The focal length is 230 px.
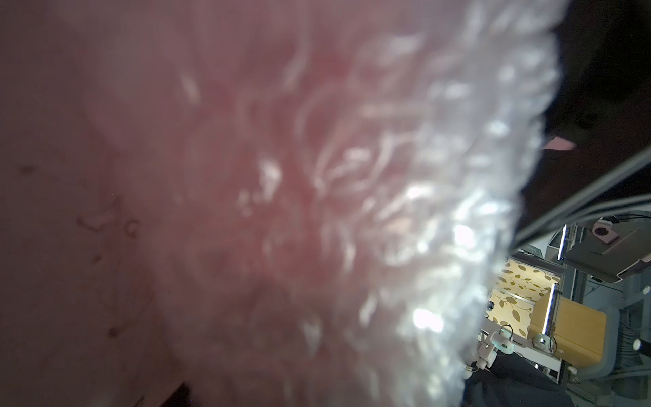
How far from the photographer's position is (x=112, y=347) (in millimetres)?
59

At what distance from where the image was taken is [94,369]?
5.6 centimetres

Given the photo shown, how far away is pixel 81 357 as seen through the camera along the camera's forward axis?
53 mm

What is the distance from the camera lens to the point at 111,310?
2.23 inches

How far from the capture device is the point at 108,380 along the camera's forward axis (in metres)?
0.06
